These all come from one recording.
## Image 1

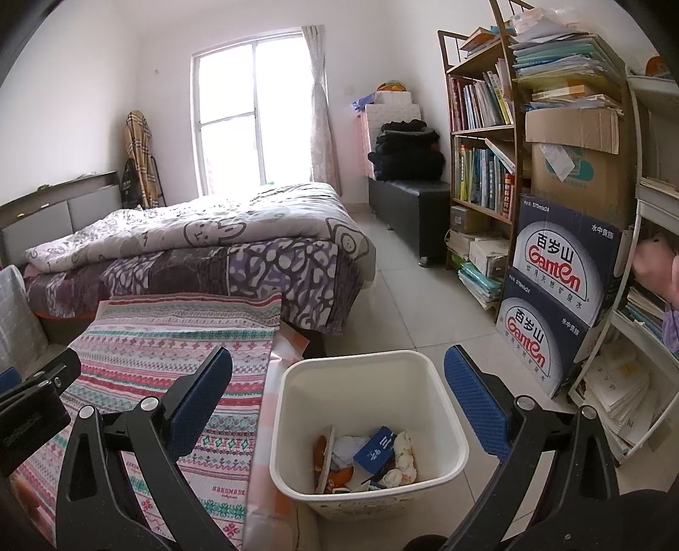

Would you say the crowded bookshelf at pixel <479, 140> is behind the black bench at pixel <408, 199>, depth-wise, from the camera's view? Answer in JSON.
{"value": false}
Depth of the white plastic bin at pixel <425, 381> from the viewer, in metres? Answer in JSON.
{"value_m": 0.360}
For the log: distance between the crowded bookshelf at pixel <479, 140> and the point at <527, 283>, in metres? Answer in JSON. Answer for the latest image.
{"value_m": 0.640}
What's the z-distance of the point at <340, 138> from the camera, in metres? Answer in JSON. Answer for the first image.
{"value_m": 2.275}
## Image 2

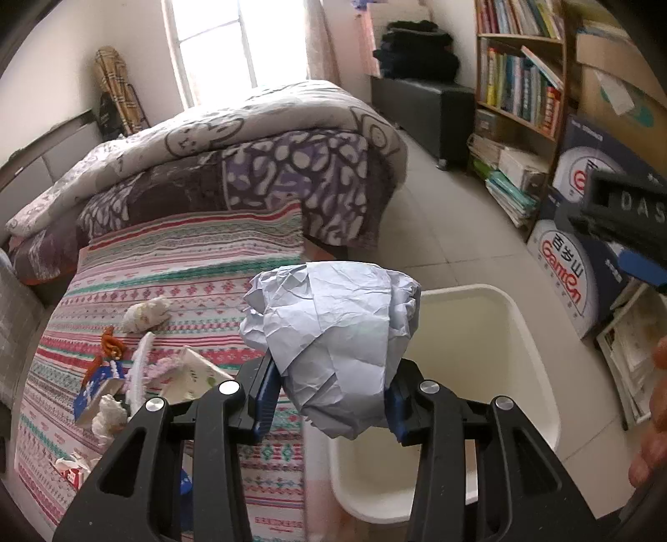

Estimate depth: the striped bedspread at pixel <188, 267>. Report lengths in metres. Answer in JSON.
{"value_m": 0.336}
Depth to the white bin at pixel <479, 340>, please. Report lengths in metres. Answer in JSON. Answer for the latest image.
{"value_m": 0.300}
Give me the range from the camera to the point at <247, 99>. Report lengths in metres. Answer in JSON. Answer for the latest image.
{"value_m": 0.896}
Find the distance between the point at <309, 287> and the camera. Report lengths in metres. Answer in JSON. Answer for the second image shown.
{"value_m": 0.106}
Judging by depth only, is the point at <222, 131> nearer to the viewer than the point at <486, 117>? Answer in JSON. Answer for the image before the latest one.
{"value": false}
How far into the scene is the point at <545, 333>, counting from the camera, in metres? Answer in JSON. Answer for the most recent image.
{"value_m": 0.456}
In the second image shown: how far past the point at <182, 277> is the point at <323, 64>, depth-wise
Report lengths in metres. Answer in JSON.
{"value_m": 1.275}
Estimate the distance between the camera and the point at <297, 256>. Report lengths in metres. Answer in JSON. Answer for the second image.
{"value_m": 0.320}
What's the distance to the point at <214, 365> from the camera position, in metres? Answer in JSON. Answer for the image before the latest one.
{"value_m": 0.089}
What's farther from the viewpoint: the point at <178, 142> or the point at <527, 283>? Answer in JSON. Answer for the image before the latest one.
{"value": "point at <178, 142>"}
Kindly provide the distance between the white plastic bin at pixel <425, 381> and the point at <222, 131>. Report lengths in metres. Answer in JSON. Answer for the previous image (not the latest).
{"value_m": 2.878}
